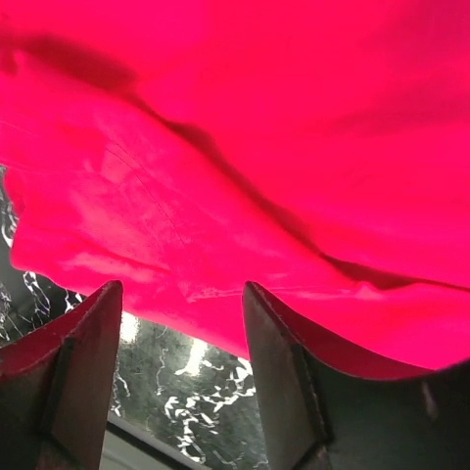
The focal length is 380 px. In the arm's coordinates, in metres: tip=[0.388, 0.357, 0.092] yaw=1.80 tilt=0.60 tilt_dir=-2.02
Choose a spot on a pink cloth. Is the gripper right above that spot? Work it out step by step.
Pink cloth: pixel (194, 147)
Going straight down, the gripper lands at: (241, 221)
Offset right in the image ≈ -0.026 m
Offset up in the image ≈ 0.037 m
Image right, in the arm's axes = (cos(yaw), sin(yaw)) = (cos(1.80), sin(1.80)) = (-0.227, 0.974)
Image up, in the arm's axes = (-sin(yaw), cos(yaw)) = (-0.974, -0.227)
Move = offset right × image right + offset up × image up = -0.026 × (-0.227, 0.974) + 0.037 × (-0.974, -0.227) = (-0.030, -0.034) m
New position = tip + move = (0.388, 0.357) + (-0.030, -0.034) = (0.358, 0.323) m
Length of the move = √((-0.030)² + (-0.034)²) = 0.045 m
Lined up (within 0.02 m)? 0.045 ≥ 0.02, so no
